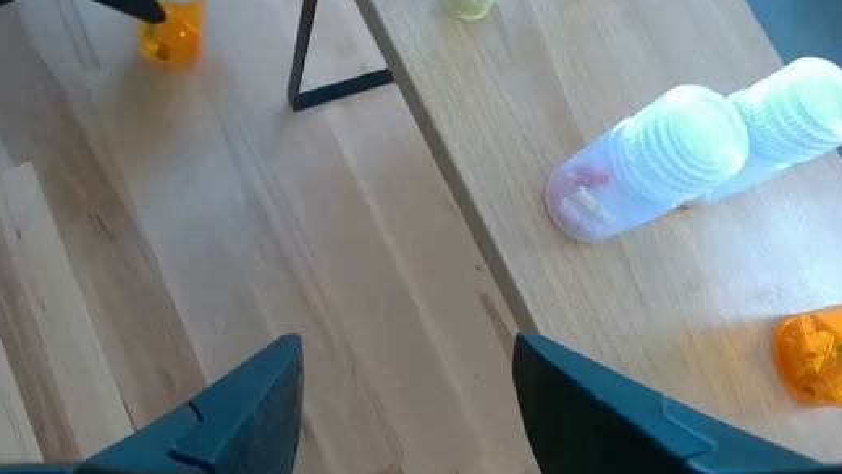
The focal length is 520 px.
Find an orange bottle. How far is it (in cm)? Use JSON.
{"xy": [821, 337], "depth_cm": 21.0}
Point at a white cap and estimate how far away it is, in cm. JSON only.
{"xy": [682, 149], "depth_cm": 15.2}
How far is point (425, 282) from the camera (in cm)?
34.7
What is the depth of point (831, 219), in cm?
25.0
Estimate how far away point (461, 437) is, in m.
0.327
